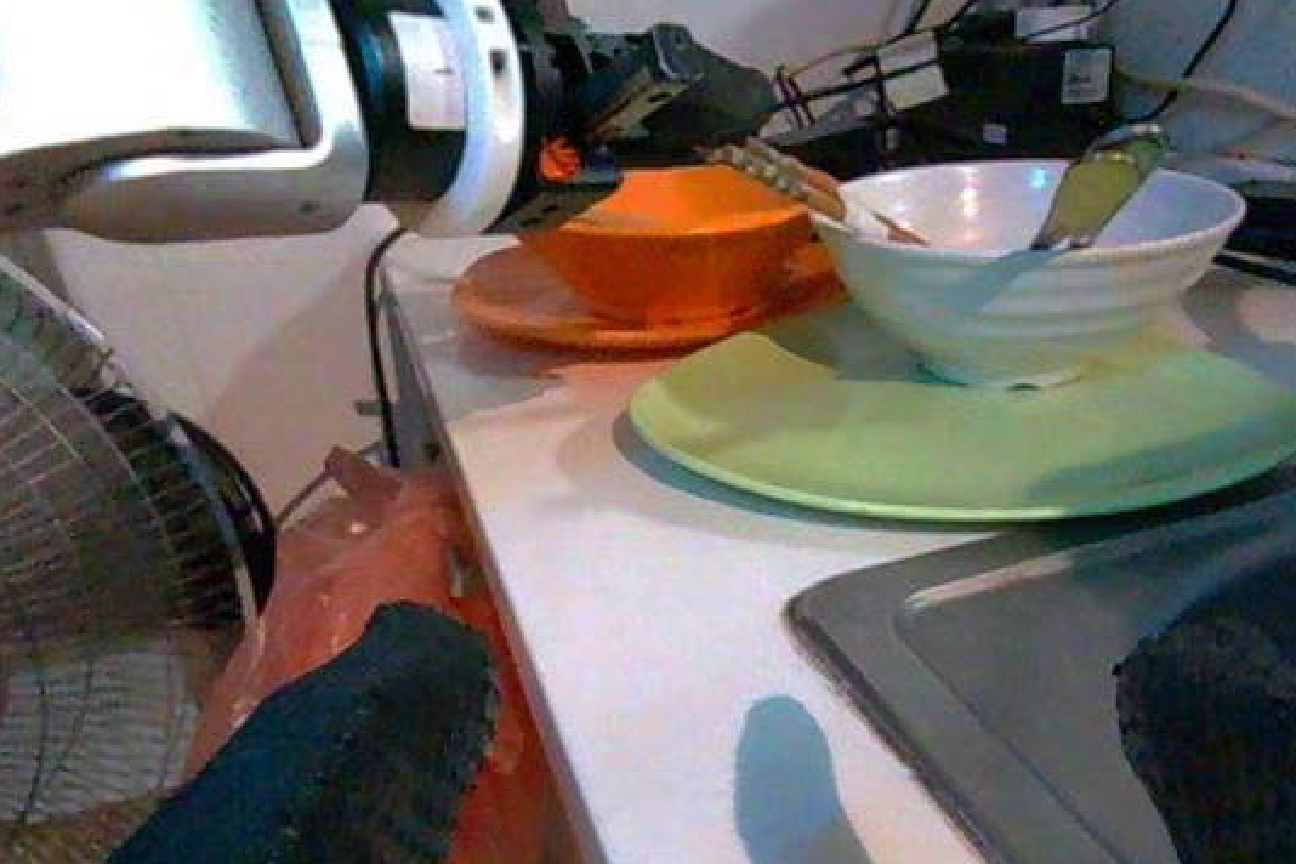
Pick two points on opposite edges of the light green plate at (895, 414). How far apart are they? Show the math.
Real span ~ 21.9 cm
Edge pixels: (641, 385), (1280, 460)
Apparent span = sqrt((1280 - 641)**2 + (460 - 385)**2) = 643 px
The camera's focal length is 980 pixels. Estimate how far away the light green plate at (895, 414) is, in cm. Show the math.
Distance = focal length * real span / apparent span = 980 * 21.9 / 643 = 33.4 cm
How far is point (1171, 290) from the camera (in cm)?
32.7
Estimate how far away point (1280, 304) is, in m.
0.470
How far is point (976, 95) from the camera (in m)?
0.687
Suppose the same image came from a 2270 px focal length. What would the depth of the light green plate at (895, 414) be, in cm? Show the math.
Distance = focal length * real span / apparent span = 2270 * 21.9 / 643 = 77.3 cm
